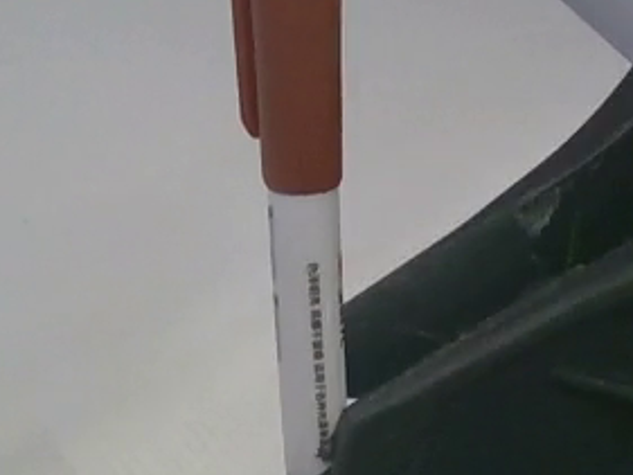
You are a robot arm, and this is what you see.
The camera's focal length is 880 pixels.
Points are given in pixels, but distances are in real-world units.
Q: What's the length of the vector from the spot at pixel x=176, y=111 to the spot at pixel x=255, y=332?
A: ~14.9 centimetres
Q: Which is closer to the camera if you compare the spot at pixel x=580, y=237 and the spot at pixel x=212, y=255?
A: The spot at pixel x=580, y=237
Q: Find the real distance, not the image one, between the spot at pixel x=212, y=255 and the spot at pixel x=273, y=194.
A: ~32.2 centimetres
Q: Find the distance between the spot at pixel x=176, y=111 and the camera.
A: ~49.8 centimetres
